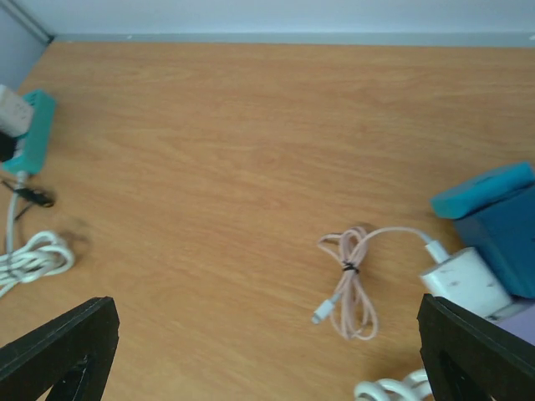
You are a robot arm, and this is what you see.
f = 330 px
The forward offset of the plug @ column 463, row 279 from the gripper's fingertips along the approach axis is 11.1 centimetres.
To line the gripper up with the plug @ column 463, row 279, it needs to move 13.7 centimetres right.
